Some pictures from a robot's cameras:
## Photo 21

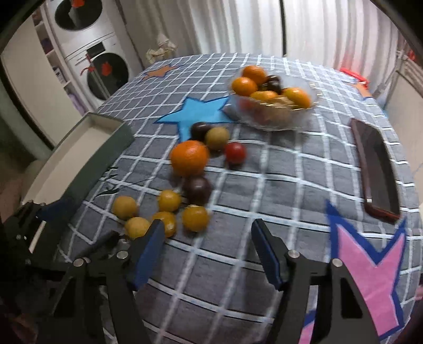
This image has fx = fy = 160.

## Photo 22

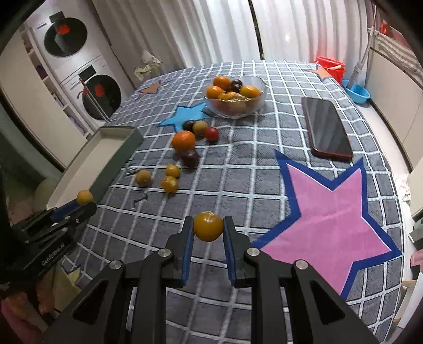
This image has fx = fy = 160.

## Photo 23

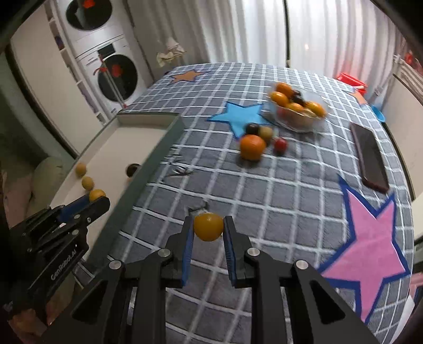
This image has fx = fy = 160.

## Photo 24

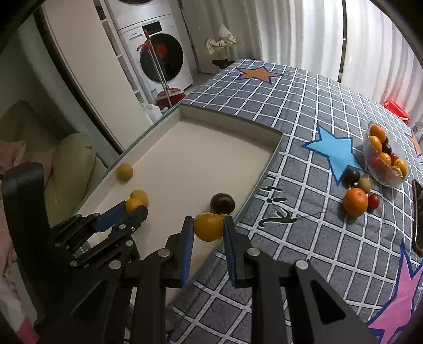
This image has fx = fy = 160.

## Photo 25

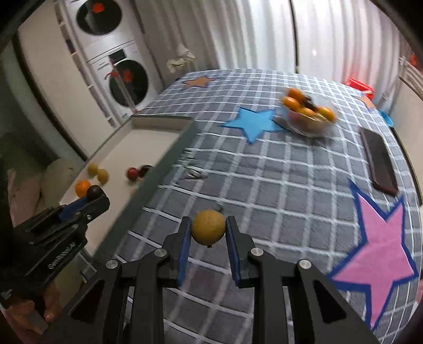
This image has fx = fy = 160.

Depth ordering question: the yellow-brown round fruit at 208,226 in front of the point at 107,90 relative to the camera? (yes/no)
yes
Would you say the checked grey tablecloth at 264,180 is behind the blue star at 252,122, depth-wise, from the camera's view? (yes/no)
no
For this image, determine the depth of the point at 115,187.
approx. 268 mm
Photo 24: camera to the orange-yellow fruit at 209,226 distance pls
approx. 108 mm
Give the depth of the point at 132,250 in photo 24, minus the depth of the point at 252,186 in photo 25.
-110 mm
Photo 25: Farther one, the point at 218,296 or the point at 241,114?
the point at 241,114
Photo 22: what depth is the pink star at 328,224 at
approx. 144 mm
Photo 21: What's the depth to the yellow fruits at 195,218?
approx. 128 mm
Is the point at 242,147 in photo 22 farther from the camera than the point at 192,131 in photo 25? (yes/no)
no
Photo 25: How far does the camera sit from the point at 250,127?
approx. 290 mm
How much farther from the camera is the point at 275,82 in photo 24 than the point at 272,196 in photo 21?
214 mm
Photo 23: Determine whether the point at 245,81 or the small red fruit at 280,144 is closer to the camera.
the small red fruit at 280,144
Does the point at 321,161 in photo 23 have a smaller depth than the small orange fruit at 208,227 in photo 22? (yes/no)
no
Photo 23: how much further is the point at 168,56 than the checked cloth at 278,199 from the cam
approx. 936 mm
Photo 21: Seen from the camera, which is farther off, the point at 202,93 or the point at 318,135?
the point at 202,93
